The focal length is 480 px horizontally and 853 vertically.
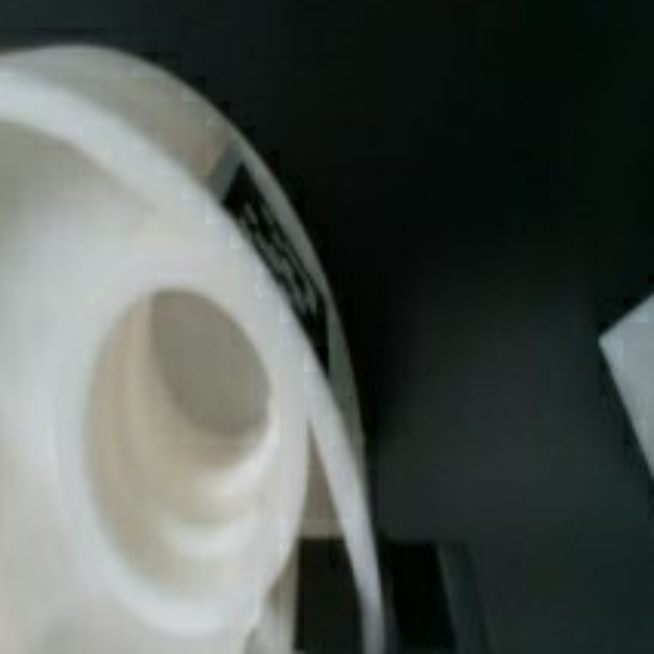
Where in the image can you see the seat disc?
(109,256)

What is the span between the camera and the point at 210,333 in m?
0.097

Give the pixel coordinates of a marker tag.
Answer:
(277, 250)

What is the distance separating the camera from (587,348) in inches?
3.85

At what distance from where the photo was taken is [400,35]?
0.084 m

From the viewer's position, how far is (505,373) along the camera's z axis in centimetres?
9.8

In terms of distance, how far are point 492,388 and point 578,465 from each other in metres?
0.022

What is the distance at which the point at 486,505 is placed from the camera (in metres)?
0.105

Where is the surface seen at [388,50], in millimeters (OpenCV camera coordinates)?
(11, -27, 84)

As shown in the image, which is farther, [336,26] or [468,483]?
[468,483]

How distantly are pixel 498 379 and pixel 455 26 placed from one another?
0.133ft

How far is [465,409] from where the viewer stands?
100mm

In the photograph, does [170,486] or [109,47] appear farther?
[170,486]

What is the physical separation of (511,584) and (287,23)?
0.083 meters

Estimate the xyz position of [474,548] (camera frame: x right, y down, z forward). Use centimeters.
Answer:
(3.2, 2.7, 10.7)

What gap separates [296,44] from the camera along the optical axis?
84 mm

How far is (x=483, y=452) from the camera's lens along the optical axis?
102mm

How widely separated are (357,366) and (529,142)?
40 mm
